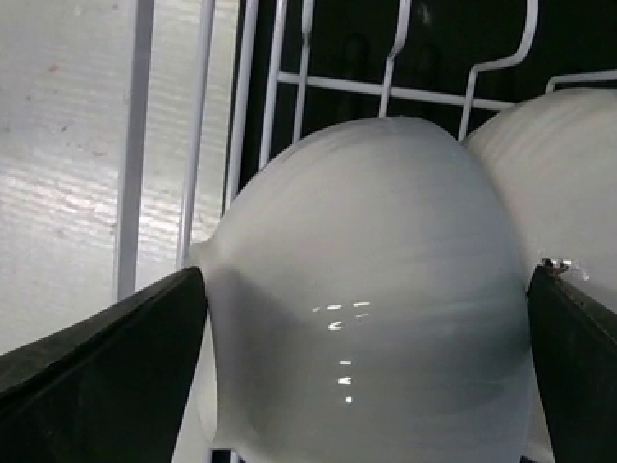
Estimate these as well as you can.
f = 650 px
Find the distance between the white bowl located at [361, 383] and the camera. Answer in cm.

Roughly 14.0 cm

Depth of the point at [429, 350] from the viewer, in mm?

Roughly 138 mm

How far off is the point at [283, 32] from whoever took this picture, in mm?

Roughly 239 mm

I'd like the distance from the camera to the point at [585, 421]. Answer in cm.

Roughly 10.2 cm

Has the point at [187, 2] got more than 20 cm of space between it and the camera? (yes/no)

Yes

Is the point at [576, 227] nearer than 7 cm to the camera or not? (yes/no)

No

